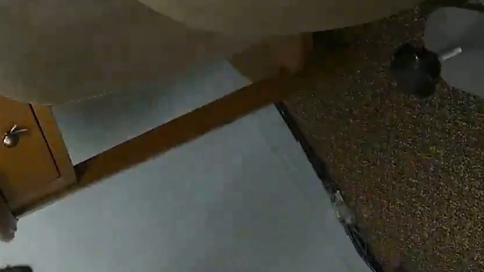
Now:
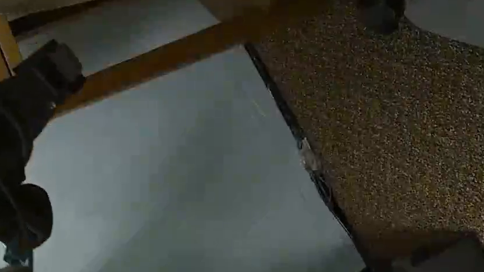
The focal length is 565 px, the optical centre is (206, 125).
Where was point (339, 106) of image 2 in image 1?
[373, 161]
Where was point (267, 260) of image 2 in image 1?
out of view
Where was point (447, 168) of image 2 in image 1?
out of view
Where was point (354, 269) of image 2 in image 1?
out of view
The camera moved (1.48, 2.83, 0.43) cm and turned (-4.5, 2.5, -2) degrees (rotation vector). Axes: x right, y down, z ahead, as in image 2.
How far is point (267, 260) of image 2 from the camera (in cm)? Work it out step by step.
Match in image 1: out of view, so can't triangulate
Depth ≈ 115.0 cm
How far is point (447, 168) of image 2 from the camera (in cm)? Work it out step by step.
Match in image 1: out of view, so can't triangulate
Depth ≈ 84.2 cm
